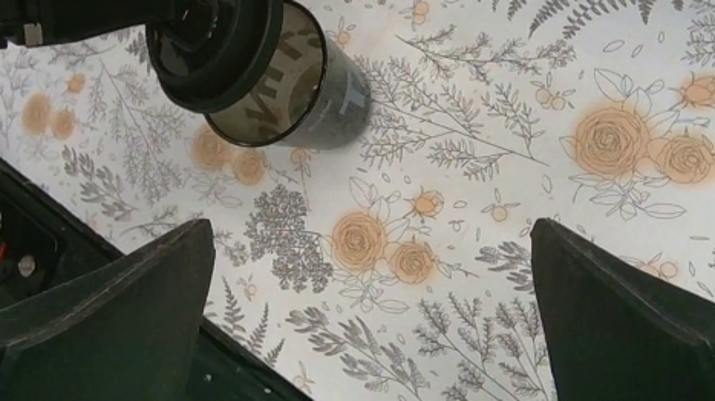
In the camera image, which side of the lid seen at (213, 51) is the hand on: right or left?
right
Judging by the camera view, is the black-lidded coffee cup seen at (244, 57) farther away than 40 cm from the gripper's fingertips, straight-line? (yes/no)
no
